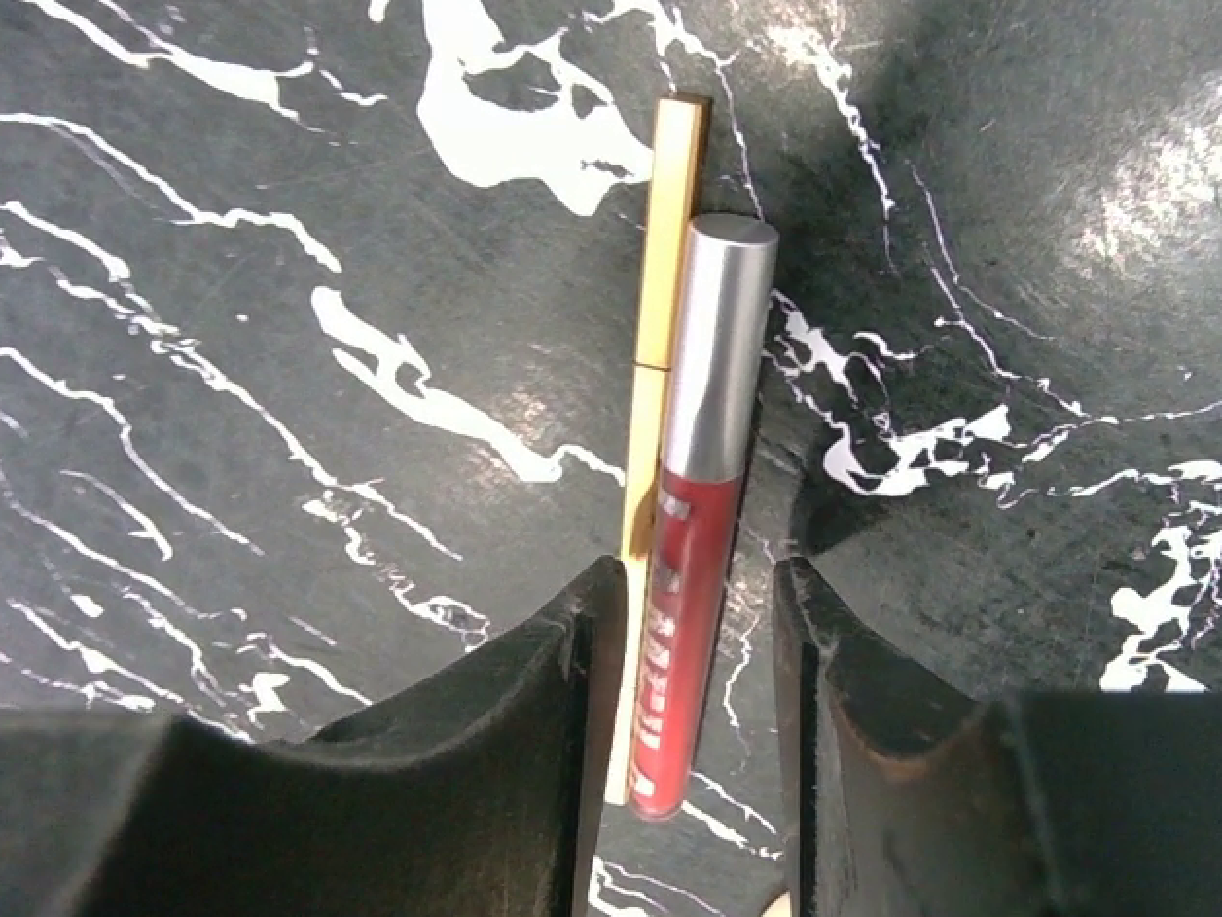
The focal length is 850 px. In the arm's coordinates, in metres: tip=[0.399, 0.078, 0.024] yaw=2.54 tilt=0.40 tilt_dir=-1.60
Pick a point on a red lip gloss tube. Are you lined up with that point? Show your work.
Red lip gloss tube: at (722, 293)
Where the gripper would land: (694, 575)
Gap right in the image ≈ 0.005 m
Gap up in the image ≈ 0.052 m
Image right, in the arm's axes = (cos(yaw), sin(yaw)) = (cos(2.54), sin(2.54)) = (-0.824, 0.566)
Image up, in the arm's axes = (-sin(yaw), cos(yaw)) = (-0.566, -0.824)
Move = gap right × image right + gap up × image up = 0.005 × (-0.824, 0.566) + 0.052 × (-0.566, -0.824) = (-0.034, -0.040) m
Goal = tip + move = (0.399, 0.078) + (-0.034, -0.040) = (0.365, 0.038) m
Distance to move = √((-0.034)² + (-0.040)²) = 0.052 m
Lined up (within 0.02 m)? 0.052 ≥ 0.02, so no
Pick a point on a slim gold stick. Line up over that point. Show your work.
Slim gold stick: at (683, 111)
Where the gripper would land: (694, 575)
Gap right in the image ≈ -0.001 m
Gap up in the image ≈ 0.076 m
Image right, in the arm's axes = (cos(yaw), sin(yaw)) = (cos(2.54), sin(2.54)) = (-0.824, 0.566)
Image up, in the arm's axes = (-sin(yaw), cos(yaw)) = (-0.566, -0.824)
Move = gap right × image right + gap up × image up = -0.001 × (-0.824, 0.566) + 0.076 × (-0.566, -0.824) = (-0.042, -0.063) m
Goal = tip + move = (0.399, 0.078) + (-0.042, -0.063) = (0.357, 0.015) m
Distance to move = √((-0.042)² + (-0.063)²) = 0.076 m
Lined up to begin with (within 0.02 m)? 0.076 ≥ 0.02, so no
